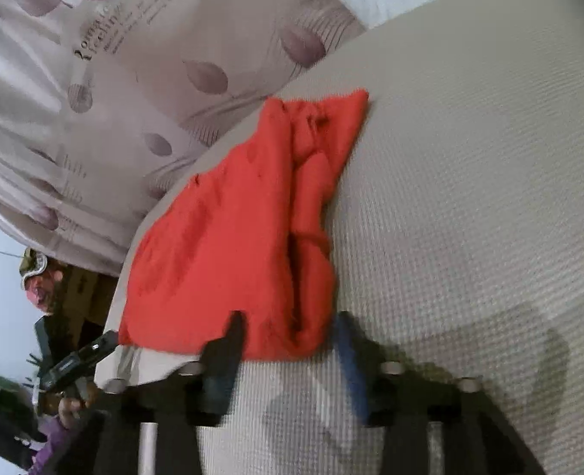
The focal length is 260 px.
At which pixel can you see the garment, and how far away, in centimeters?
(213,242), 22.4 centimeters

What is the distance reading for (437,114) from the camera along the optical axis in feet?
0.46

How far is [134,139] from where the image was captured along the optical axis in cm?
48.1

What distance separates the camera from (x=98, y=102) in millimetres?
381

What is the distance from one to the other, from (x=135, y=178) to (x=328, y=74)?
53.6cm

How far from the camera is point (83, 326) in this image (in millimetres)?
938

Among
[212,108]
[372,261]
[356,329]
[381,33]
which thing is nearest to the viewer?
[356,329]

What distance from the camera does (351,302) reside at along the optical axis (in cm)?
12.8

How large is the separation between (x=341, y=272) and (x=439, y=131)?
10.5 cm

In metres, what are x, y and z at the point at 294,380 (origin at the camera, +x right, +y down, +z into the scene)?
(0.001, 0.077, 0.128)

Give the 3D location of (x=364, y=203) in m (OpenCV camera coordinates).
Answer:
(0.043, -0.020, 0.153)

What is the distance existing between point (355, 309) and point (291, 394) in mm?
58

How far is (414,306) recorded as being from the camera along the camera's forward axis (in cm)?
10.5

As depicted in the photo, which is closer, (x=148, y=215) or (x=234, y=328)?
(x=234, y=328)

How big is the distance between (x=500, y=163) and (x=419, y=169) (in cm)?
4.8

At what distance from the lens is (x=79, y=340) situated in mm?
895

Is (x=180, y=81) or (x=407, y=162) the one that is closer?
(x=407, y=162)

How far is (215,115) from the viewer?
41.8cm
